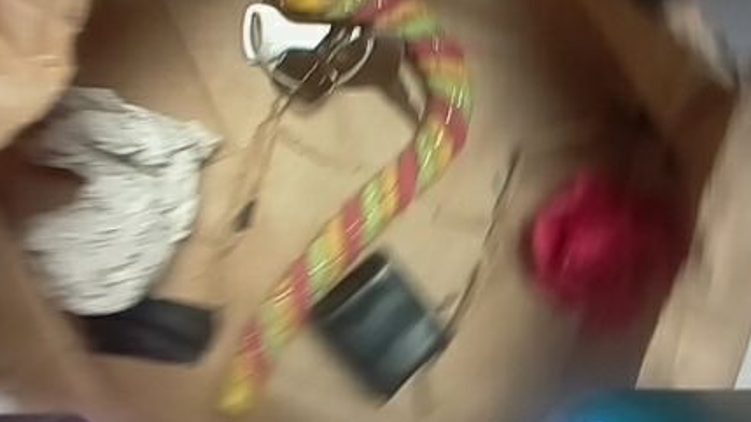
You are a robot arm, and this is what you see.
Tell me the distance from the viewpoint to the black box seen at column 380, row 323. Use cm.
about 22.9 cm
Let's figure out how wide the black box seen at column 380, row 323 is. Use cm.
about 4.1 cm
